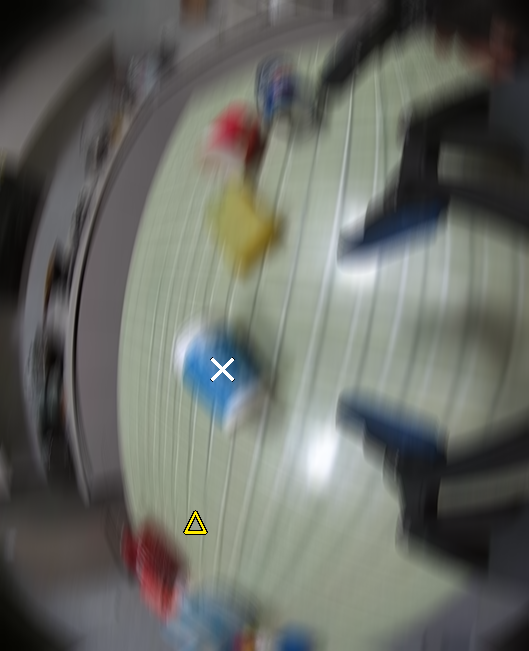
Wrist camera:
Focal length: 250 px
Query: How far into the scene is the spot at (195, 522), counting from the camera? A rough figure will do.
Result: 306 millimetres
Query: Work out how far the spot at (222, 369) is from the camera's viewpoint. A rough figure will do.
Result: 201 millimetres
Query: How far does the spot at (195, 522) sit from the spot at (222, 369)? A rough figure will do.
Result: 313 millimetres
